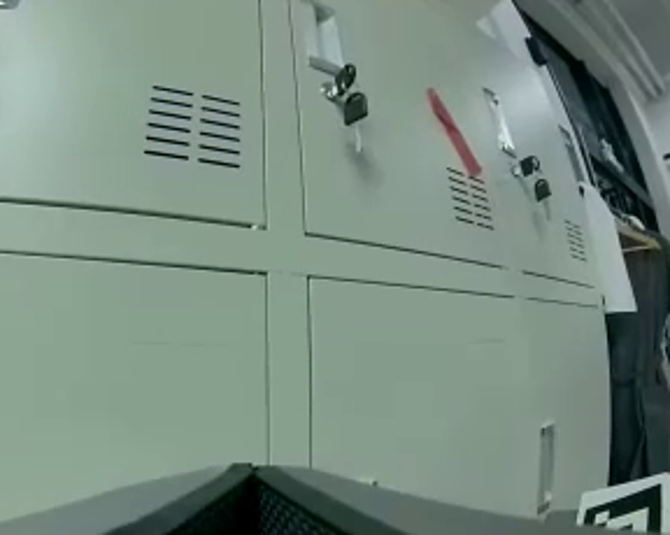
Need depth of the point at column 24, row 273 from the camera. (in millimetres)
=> about 136mm
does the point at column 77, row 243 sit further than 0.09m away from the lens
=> yes
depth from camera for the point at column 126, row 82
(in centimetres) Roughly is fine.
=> about 20cm
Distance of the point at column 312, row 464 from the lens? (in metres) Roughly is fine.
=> about 0.21m
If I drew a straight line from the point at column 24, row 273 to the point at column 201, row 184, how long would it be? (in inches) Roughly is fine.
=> about 5in
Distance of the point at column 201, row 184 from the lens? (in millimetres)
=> about 209mm
